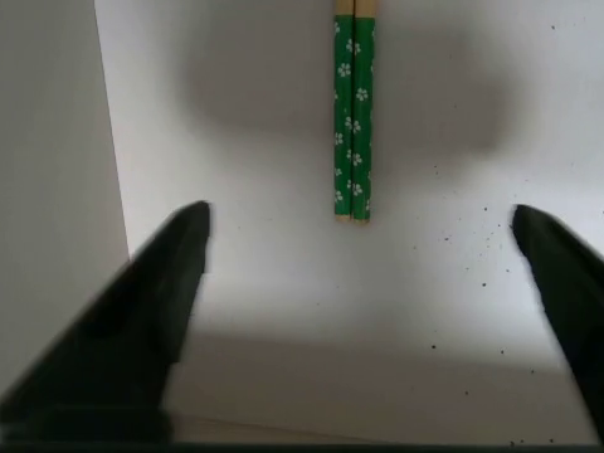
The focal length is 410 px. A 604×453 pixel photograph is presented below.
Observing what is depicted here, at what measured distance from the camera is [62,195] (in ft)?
0.495

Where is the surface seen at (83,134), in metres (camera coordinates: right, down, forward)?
(-0.080, -0.034, 0.158)

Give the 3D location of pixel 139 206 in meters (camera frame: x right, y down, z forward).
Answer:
(-0.071, -0.009, 0.186)

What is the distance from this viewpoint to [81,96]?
0.507 feet

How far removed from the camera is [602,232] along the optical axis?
158mm

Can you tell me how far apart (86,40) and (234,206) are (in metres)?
0.082

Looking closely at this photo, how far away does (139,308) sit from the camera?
84 mm

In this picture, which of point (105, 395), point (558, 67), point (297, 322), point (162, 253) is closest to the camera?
point (105, 395)

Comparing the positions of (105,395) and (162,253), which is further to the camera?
(162,253)

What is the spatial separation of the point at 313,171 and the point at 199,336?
0.355ft

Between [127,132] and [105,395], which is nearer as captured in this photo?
[105,395]

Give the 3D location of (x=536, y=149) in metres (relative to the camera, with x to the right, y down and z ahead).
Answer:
(0.091, -0.030, 0.152)

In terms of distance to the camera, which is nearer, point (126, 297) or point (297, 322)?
point (126, 297)

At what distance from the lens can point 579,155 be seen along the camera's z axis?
149 millimetres

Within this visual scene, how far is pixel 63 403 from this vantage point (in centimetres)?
6.5

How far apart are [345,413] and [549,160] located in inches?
6.28

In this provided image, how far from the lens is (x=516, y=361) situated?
188 millimetres

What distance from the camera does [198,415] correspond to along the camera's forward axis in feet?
0.772

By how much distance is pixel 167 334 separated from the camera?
0.094 metres

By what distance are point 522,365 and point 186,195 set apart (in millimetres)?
176

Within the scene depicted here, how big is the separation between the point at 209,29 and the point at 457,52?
0.092 metres

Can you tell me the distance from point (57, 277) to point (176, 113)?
0.076 metres

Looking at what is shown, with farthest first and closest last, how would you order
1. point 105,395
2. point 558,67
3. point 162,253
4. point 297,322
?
point 297,322 → point 558,67 → point 162,253 → point 105,395
